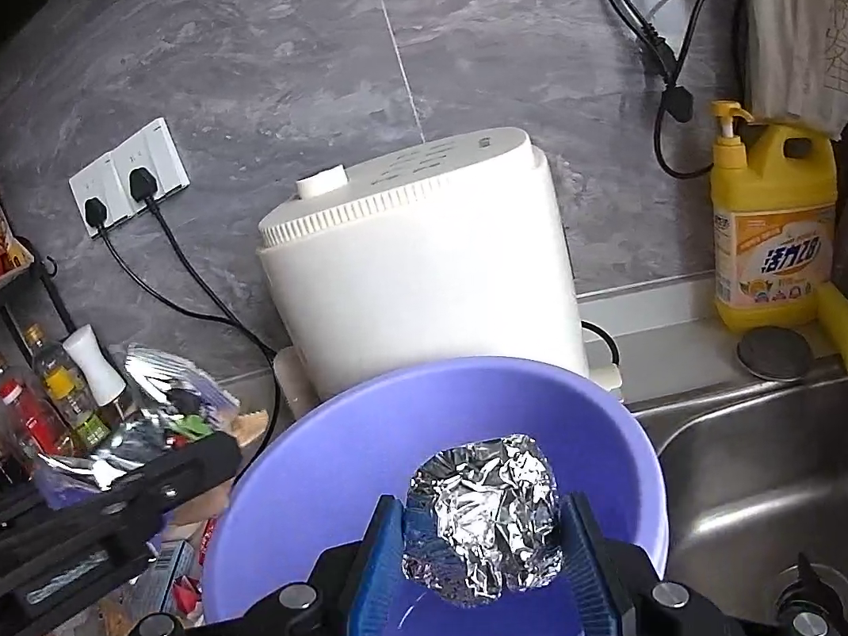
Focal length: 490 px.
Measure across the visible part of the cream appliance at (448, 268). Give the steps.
True size: about 18.6 cm
Edges: (274, 303), (565, 246)
Size in pixels = sqrt((565 - 274)^2 + (303 - 246)^2) = 297 px
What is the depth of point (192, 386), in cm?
16.7
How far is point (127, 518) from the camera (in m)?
0.105
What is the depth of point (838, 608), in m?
0.349
